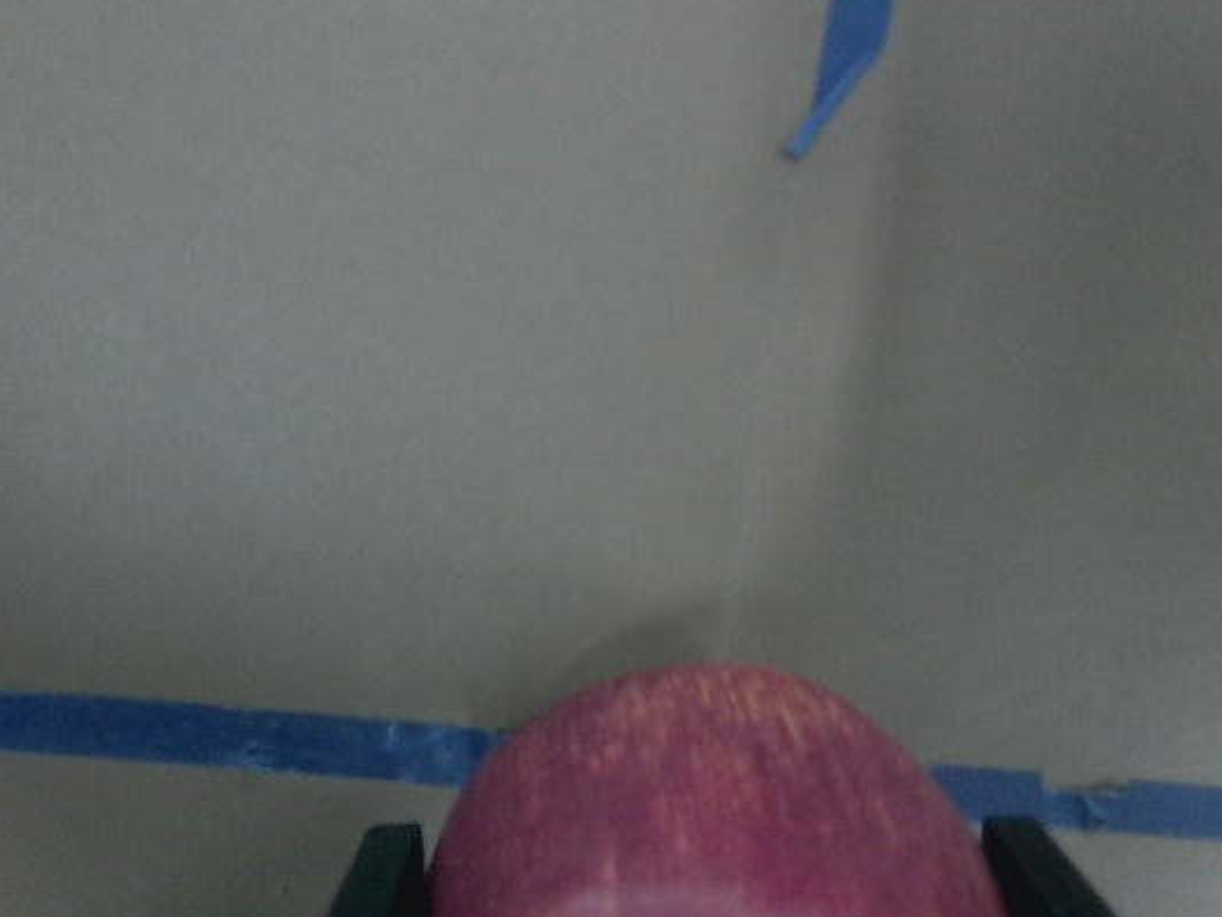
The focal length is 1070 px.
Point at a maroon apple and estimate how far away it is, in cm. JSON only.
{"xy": [697, 844], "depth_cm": 11.8}
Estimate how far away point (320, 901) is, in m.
0.17
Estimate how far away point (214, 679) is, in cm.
16.5
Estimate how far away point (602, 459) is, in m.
0.17
